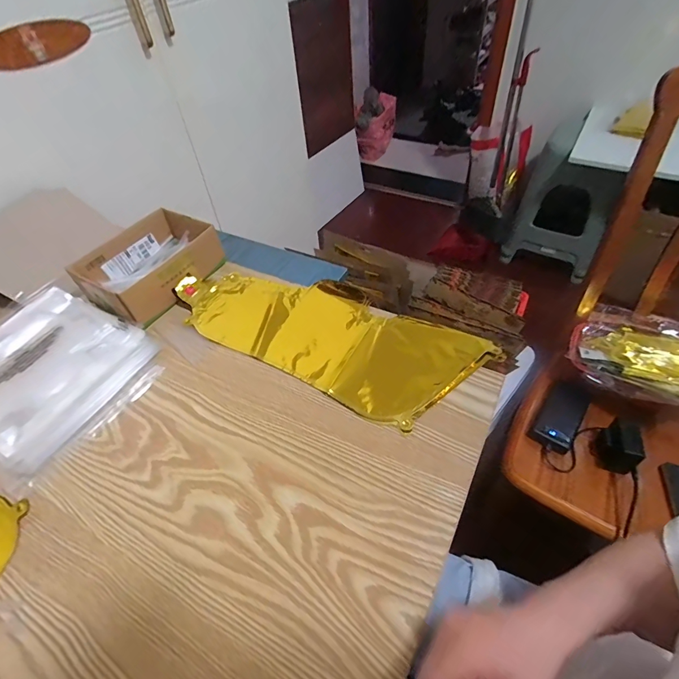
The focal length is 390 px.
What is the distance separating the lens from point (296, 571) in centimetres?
34.7

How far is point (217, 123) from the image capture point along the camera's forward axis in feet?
4.71

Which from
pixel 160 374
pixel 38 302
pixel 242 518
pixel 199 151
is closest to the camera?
pixel 242 518

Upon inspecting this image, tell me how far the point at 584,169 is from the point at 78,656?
1.89m

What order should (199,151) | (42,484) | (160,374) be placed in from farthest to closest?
(199,151) → (160,374) → (42,484)

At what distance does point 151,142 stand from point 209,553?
943 millimetres

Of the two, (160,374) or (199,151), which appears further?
(199,151)

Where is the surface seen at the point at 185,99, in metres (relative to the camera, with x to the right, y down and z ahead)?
(-0.541, -0.844, 1.358)

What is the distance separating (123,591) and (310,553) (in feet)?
0.56

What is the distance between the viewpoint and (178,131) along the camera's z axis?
93.3 centimetres

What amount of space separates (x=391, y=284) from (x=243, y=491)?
51.0 cm

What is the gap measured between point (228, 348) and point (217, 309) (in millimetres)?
77

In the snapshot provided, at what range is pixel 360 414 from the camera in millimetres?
444

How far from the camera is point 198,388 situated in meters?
0.49

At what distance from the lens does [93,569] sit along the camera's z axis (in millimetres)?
361

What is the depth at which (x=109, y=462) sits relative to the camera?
0.43m

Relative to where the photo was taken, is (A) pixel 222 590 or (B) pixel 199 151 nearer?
(A) pixel 222 590

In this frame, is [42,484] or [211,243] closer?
[42,484]

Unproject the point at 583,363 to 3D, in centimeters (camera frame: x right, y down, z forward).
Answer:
(49.8, 4.9, 78.8)

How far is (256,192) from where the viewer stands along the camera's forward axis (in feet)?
5.32

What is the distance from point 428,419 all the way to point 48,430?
44.1 centimetres

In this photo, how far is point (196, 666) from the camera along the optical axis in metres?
0.31

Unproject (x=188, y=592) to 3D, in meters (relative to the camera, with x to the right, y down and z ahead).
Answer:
(-0.133, 0.224, 0.343)
